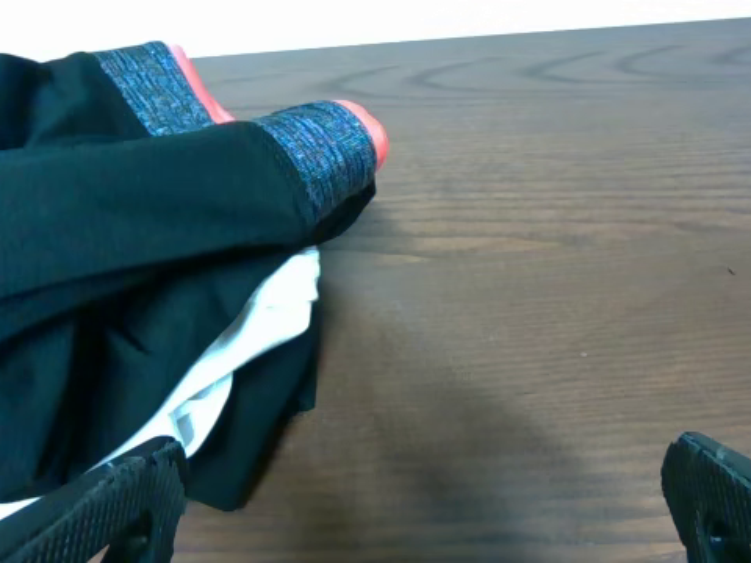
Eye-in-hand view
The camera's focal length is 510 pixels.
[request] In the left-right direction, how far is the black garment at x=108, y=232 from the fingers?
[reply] 92 millimeters to the left.
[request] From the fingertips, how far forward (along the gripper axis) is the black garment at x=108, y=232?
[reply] 68 millimeters.
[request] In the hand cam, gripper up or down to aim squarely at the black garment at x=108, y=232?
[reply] Up.
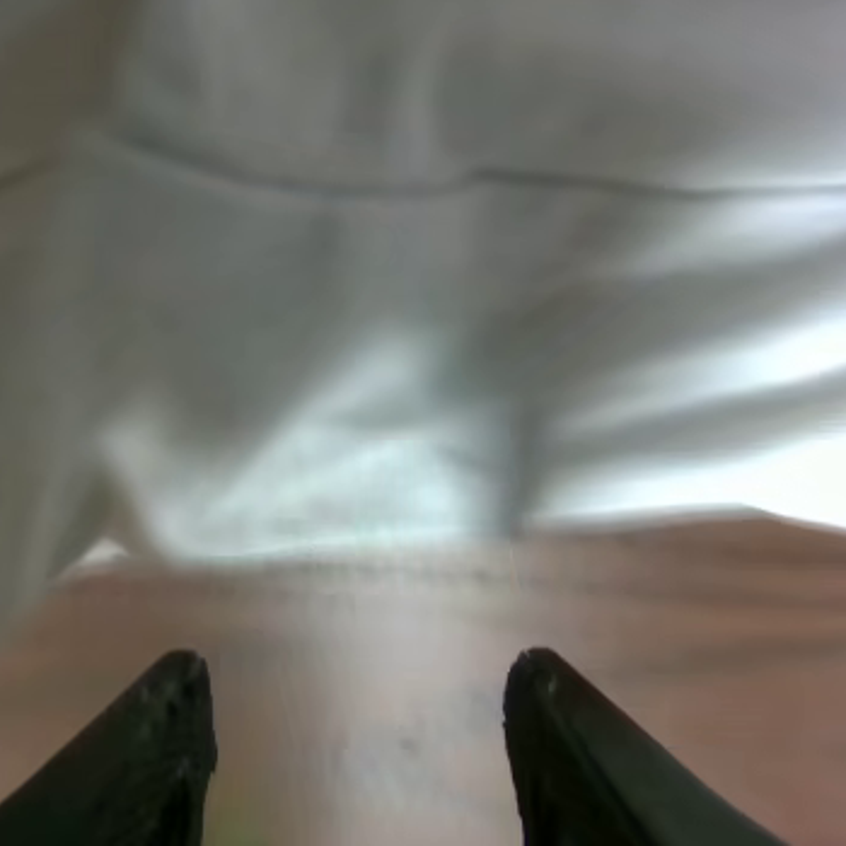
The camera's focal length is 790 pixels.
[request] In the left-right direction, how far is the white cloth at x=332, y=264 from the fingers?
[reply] 2 millimeters to the left.
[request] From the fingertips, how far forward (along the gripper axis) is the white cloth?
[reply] 7 millimeters.
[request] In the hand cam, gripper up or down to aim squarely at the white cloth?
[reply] Up.
